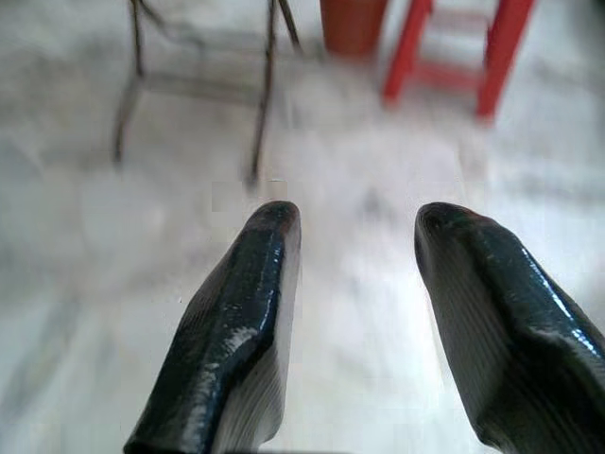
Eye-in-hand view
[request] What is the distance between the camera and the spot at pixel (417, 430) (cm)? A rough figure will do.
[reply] 71
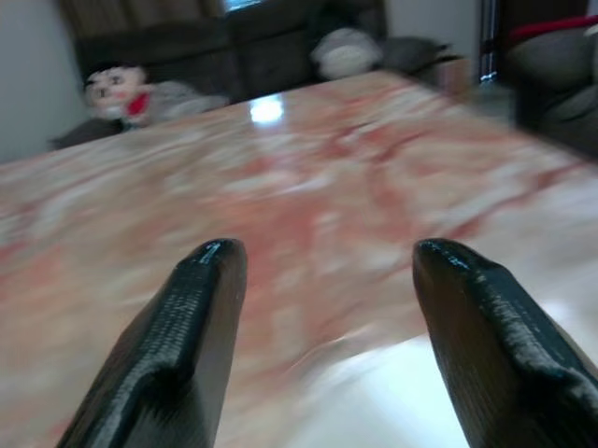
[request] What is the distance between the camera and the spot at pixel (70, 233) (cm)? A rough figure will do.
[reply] 39
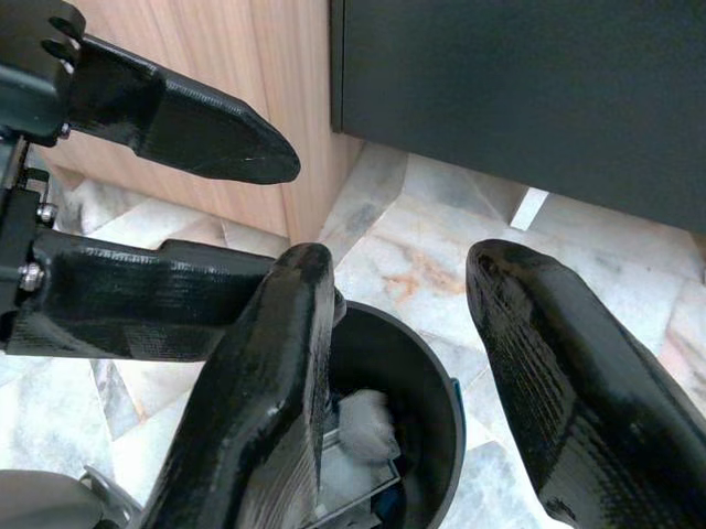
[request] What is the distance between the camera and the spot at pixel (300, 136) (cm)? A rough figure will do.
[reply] 68
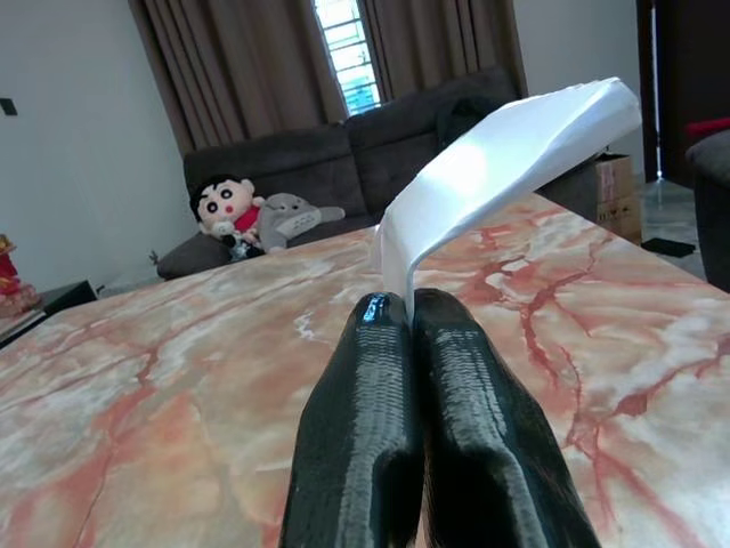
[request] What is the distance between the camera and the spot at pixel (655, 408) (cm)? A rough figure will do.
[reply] 26
